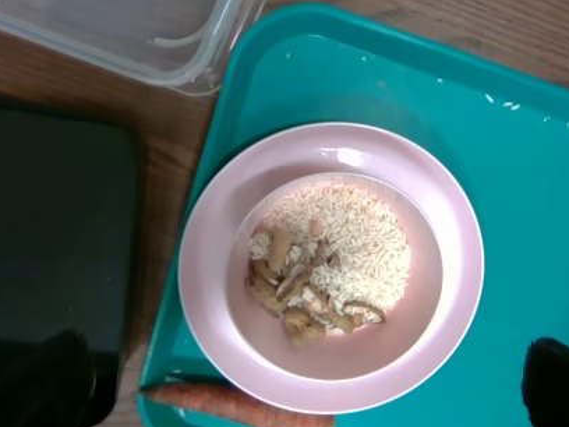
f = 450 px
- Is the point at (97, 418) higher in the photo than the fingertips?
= no
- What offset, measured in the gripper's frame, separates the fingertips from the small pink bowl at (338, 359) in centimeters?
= right 1.8, down 13.7, forward 13.2
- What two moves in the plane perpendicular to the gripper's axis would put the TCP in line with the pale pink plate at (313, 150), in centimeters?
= right 0.2, down 2.1
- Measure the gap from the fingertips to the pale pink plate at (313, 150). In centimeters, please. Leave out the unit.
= 18.2
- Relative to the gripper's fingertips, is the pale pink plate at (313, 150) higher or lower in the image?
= higher
